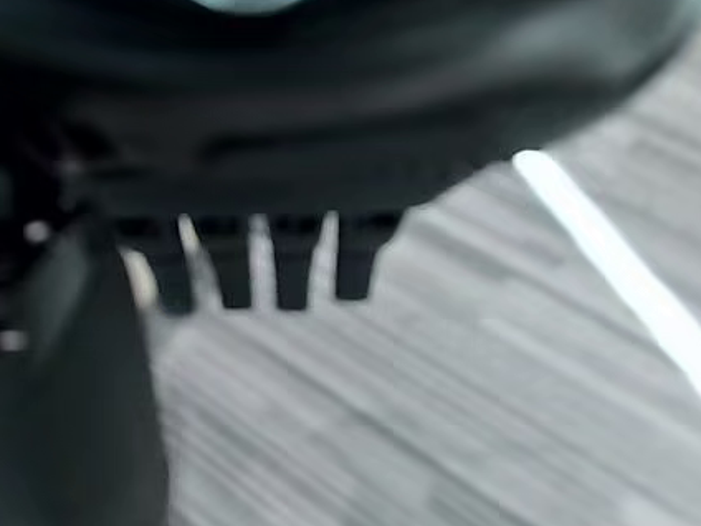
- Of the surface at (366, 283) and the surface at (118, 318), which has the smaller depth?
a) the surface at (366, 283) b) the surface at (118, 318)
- b)
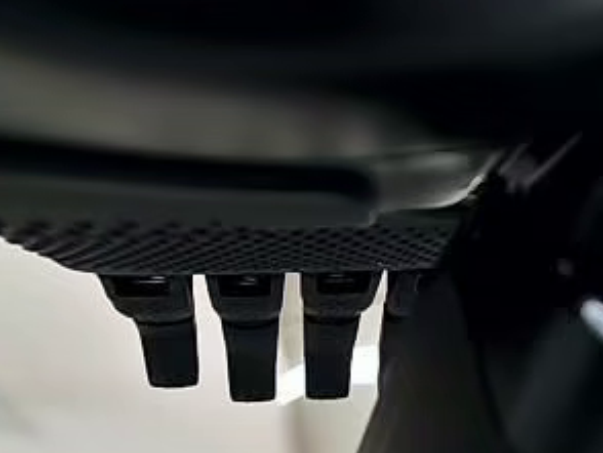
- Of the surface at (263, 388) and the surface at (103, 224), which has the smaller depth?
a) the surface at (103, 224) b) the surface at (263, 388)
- a)
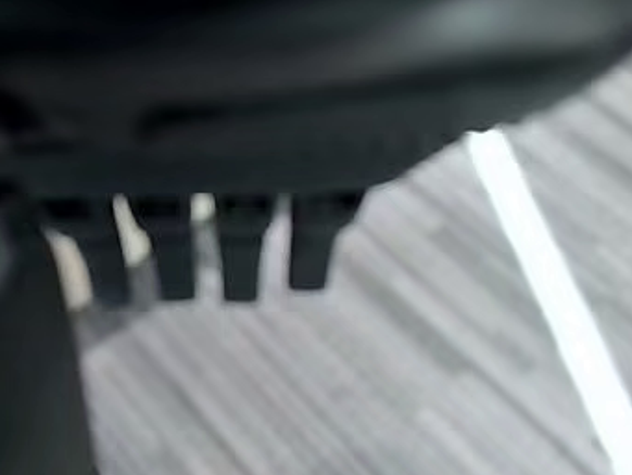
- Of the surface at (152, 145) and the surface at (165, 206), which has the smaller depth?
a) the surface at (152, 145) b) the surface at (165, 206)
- a)
